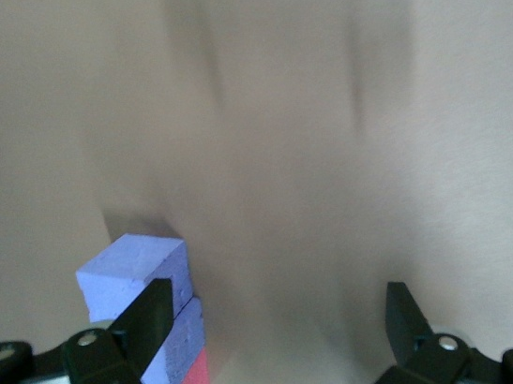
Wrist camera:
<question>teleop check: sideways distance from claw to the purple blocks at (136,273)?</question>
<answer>11.9 cm to the left</answer>
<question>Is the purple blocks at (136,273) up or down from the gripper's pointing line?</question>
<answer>down</answer>
